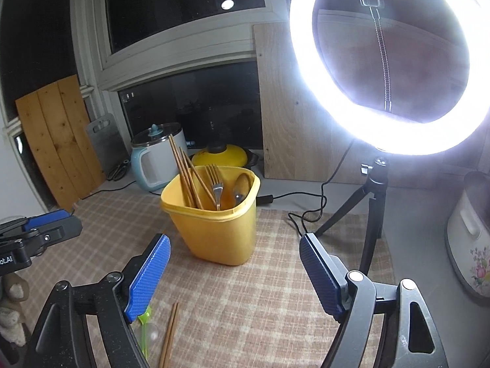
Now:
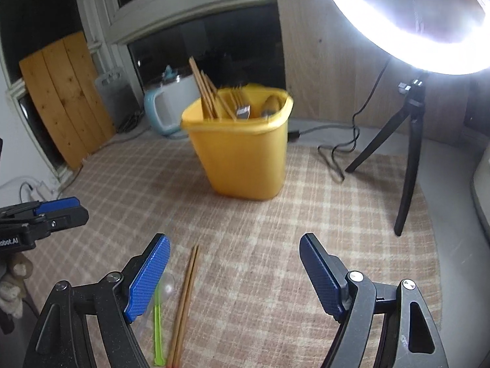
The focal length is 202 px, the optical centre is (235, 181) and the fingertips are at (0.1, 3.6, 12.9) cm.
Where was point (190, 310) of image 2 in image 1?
[171, 355]
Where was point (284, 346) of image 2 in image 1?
out of view
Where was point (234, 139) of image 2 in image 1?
[206, 223]
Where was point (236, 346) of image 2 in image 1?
out of view
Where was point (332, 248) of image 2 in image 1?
[291, 309]
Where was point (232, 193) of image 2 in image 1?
[207, 258]
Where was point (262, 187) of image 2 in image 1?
[233, 256]
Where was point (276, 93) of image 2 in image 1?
[247, 172]
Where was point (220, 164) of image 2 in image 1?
[196, 238]
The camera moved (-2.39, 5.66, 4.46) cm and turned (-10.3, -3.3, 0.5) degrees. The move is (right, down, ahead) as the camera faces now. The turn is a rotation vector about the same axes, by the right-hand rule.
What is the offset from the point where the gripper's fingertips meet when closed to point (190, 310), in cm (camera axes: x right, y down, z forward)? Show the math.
Match in image 1: (171, 355)
Lens distortion: too large to triangulate
Depth: about 20.5 cm
Right of the camera: about -5.5 cm
Down from the camera: about 15.6 cm
From the fingertips = (right, down, depth) - fingertips = (-5.5, 15.6, 20.5) - (0.1, 3.6, 12.9) = (-5.6, 12.0, 7.6) cm
If I closed now, would that point be between the fingertips? no
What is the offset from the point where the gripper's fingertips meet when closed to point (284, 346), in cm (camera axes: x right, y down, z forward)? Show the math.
Match in image 1: out of view, so can't triangulate
Depth: about 15.7 cm
Right of the camera: about 5.2 cm
Down from the camera: about 17.5 cm
From the fingertips = (right, down, depth) - fingertips = (5.2, 17.5, 15.7) - (0.1, 3.6, 12.9) = (5.1, 13.9, 2.8) cm
If I closed now, would that point be between the fingertips? no
